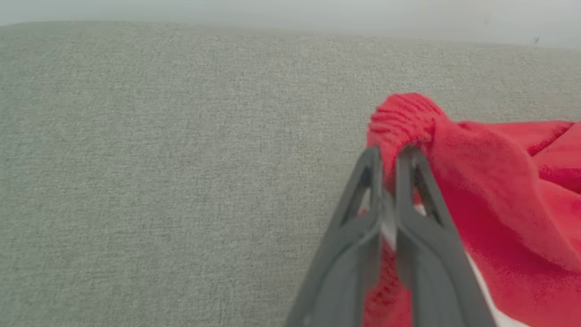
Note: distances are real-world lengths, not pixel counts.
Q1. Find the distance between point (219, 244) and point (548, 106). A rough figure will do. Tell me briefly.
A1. 10 in or so.

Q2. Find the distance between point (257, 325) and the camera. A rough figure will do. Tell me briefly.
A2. Looks like 8 in.

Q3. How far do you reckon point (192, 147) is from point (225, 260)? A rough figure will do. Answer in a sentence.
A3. It's about 3 in.

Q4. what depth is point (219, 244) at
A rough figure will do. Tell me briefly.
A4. 9 in from the camera.

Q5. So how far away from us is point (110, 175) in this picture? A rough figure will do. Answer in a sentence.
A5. The depth is 10 in.

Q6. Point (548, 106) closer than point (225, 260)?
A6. No

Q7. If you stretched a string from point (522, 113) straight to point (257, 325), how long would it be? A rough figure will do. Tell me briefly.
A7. Estimated: 9 in.

